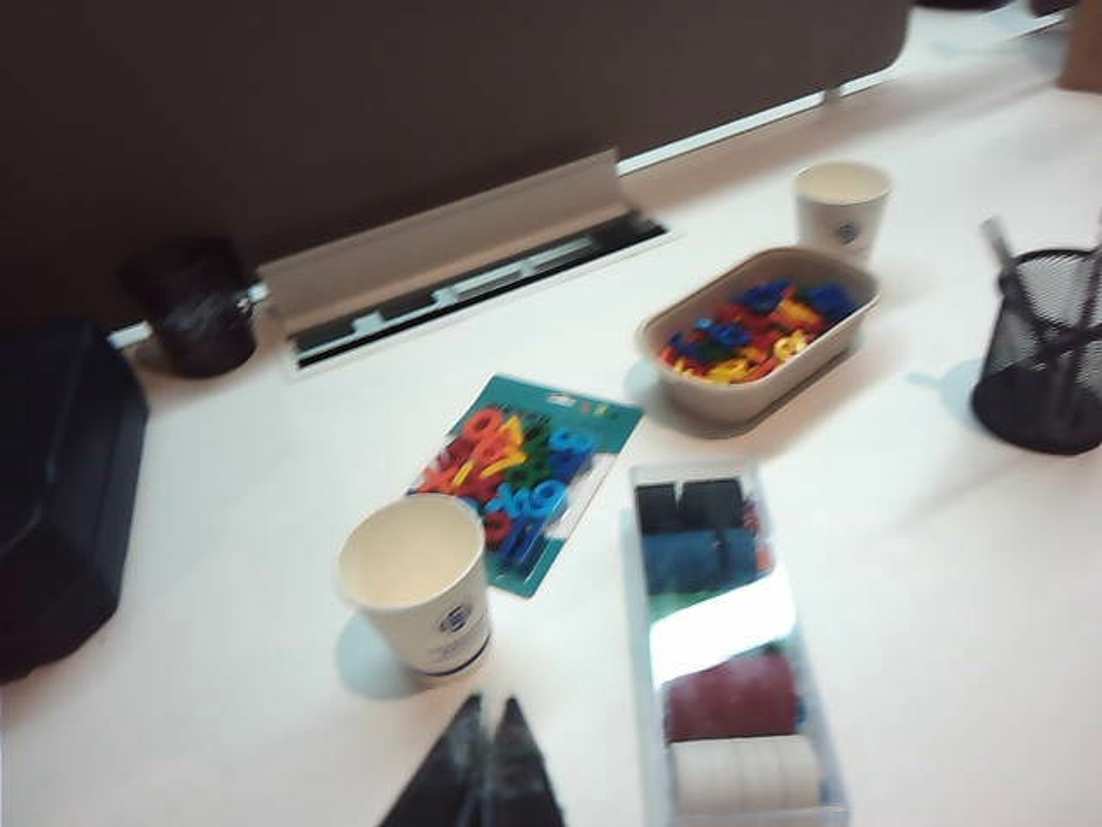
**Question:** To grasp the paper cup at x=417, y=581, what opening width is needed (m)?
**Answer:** About 0.071 m, judging by the image.

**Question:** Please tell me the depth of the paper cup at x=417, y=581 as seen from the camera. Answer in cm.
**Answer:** I'd estimate 44.6 cm.

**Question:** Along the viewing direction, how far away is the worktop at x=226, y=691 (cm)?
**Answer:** I'd estimate 44.1 cm.

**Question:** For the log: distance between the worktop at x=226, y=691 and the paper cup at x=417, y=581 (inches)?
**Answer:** It's about 4.8 in.

